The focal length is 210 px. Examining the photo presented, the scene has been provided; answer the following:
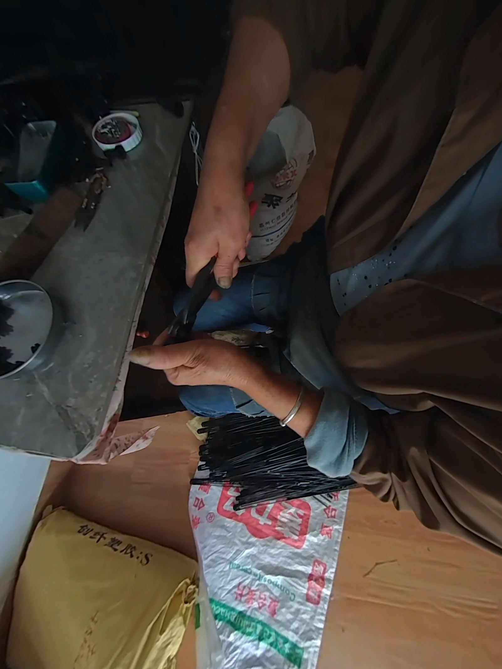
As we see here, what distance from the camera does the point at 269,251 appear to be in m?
1.201

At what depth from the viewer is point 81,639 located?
2.155 feet

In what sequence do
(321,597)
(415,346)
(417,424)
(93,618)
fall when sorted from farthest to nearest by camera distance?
(321,597) > (93,618) > (417,424) > (415,346)

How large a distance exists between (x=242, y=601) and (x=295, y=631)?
0.210m

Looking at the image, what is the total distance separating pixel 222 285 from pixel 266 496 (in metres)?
0.980

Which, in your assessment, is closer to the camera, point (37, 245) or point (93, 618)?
point (37, 245)

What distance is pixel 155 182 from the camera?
0.388 metres

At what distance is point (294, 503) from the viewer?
882mm

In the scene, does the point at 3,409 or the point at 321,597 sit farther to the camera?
the point at 321,597

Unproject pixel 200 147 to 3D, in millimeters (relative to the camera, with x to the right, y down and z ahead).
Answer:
(-169, -622, 707)

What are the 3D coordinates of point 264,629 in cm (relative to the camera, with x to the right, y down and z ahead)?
(5.1, 111.2, 80.1)

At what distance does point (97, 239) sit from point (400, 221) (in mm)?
426

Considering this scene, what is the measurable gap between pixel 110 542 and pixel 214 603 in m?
0.472

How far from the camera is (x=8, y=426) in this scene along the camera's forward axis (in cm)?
28.3

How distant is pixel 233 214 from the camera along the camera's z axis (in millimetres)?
205

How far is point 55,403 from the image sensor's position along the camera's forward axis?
284 millimetres

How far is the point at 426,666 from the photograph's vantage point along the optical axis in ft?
2.504

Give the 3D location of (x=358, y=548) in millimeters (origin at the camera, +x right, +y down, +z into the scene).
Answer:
(428, 849, 843)

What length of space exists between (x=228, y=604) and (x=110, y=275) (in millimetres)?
1257

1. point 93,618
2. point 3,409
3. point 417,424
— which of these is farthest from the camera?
point 93,618

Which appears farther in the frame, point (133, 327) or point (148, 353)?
point (133, 327)

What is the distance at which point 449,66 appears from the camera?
113mm
